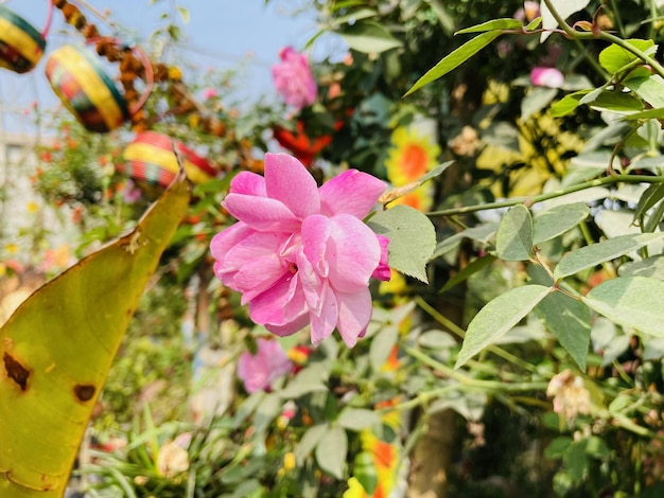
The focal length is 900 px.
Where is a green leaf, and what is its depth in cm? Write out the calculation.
Location: (499, 319)
Edges: (454, 365), (542, 285)
Span in the image = sqrt((542 - 454)**2 + (365 - 285)**2) = 119 px
Physical span ~ 5.4 cm
Distance = focal length * physical span / span in the image = 900 * 5.4 / 119 = 40.8 cm
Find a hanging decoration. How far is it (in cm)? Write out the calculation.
Location: (91, 88)
Edges: (48, 59), (133, 113)
Span in the image = sqrt((133 - 48)**2 + (113 - 59)**2) = 101 px
Physical span ~ 9.7 cm
Distance = focal length * physical span / span in the image = 900 * 9.7 / 101 = 86.4 cm
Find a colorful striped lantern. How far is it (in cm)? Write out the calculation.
Location: (162, 160)
Edges: (124, 153), (215, 171)
Span in the image = sqrt((215 - 124)**2 + (171 - 153)**2) = 93 px
Physical span ~ 9.2 cm
Distance = focal length * physical span / span in the image = 900 * 9.2 / 93 = 89.0 cm
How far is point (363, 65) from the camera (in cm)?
75.9
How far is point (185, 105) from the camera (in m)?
0.95
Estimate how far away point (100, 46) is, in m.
0.86
